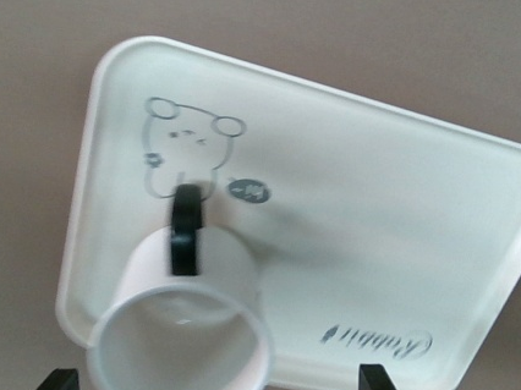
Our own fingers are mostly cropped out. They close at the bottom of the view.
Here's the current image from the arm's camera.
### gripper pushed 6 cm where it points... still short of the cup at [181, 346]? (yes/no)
yes

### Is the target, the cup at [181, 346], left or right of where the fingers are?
left

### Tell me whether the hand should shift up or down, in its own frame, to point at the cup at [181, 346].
down

